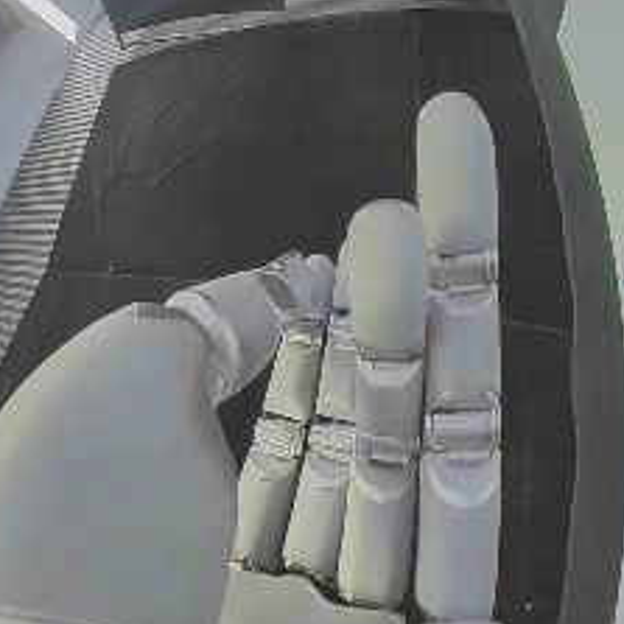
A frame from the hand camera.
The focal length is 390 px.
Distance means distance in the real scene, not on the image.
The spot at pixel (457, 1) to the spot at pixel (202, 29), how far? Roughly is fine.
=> 88 centimetres
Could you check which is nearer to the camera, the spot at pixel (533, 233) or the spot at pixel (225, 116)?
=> the spot at pixel (533, 233)
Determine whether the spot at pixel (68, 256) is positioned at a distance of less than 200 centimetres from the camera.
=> yes
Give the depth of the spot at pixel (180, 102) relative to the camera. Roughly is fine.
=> 109 centimetres
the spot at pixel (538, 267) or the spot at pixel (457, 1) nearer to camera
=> the spot at pixel (538, 267)
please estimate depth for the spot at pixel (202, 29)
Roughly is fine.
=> 121 centimetres
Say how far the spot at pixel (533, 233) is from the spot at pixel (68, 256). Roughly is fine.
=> 124 centimetres
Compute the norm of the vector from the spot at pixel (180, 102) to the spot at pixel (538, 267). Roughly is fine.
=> 105 centimetres
